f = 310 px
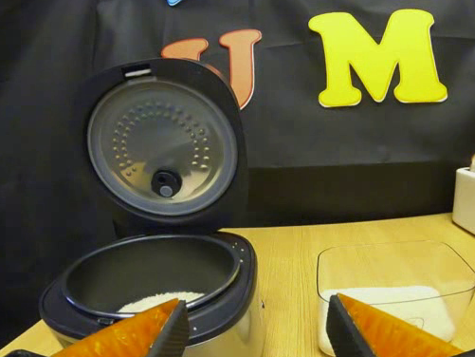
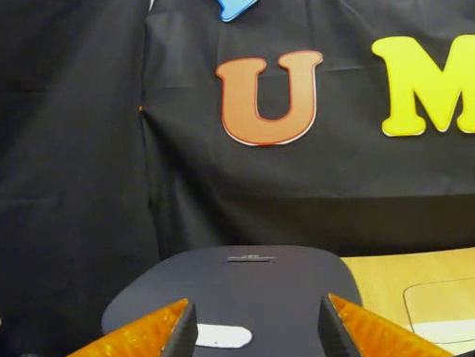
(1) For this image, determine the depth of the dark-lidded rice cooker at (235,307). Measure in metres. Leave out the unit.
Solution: 0.210
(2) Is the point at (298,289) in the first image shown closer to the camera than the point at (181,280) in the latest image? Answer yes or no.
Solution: No
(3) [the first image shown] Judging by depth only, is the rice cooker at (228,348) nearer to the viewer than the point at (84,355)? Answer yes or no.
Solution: No
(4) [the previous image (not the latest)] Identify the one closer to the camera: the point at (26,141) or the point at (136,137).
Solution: point at (136,137)
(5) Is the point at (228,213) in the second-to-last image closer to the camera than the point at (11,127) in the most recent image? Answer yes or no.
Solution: Yes
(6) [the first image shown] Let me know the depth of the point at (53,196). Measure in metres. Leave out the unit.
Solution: 0.813
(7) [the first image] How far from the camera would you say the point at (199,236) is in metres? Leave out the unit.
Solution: 0.368
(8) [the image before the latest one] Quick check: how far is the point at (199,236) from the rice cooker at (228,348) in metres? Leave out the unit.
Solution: 0.184
